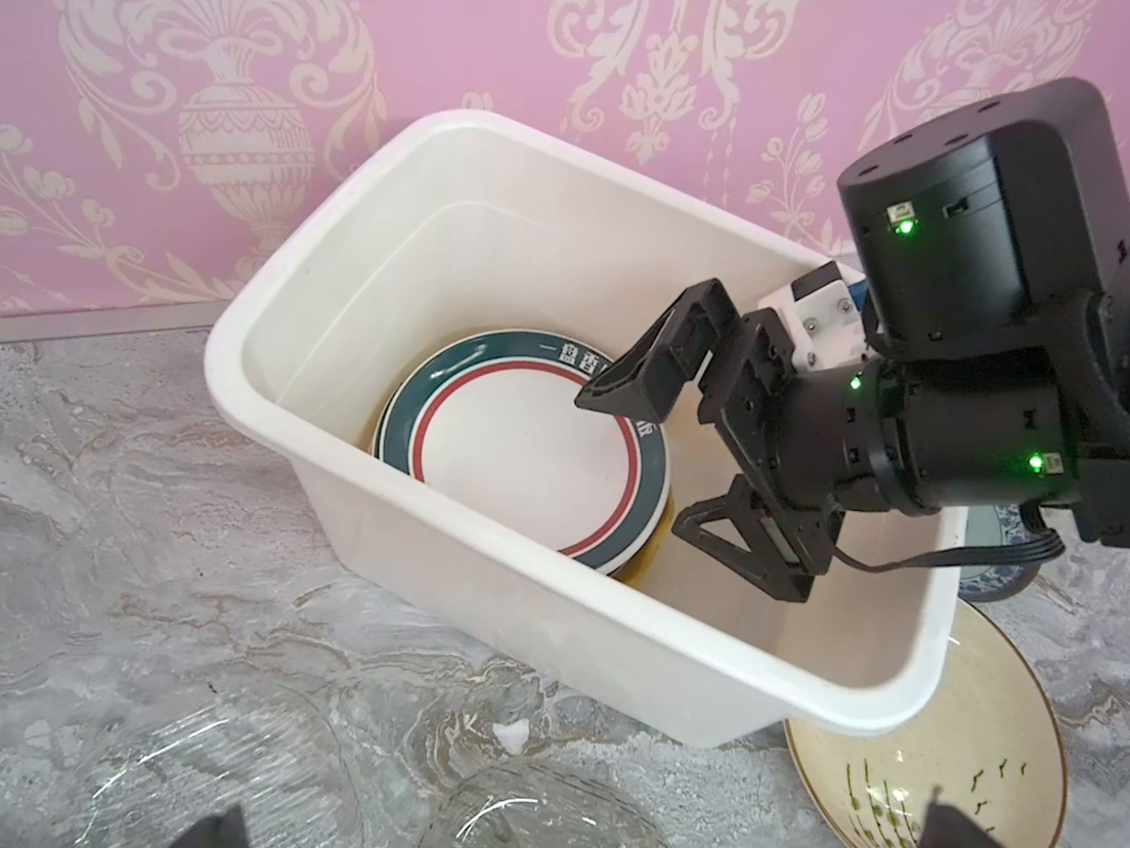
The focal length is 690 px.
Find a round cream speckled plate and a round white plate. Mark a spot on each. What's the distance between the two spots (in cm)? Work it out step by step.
Round cream speckled plate: pixel (981, 755), depth ≈ 43.2 cm
Round white plate: pixel (482, 426), depth ≈ 44.9 cm
Offset across the image ≈ 36.9 cm
Depth offset = 44.9 - 43.2 = 1.7 cm
Total distance = √(offset across the image² + depth offset²) = √(36.9² + 1.7²) = 36.9 cm
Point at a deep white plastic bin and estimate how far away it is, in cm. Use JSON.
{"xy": [482, 225], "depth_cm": 43.9}
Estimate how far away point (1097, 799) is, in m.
0.439
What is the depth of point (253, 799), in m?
0.367
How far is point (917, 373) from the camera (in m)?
0.248
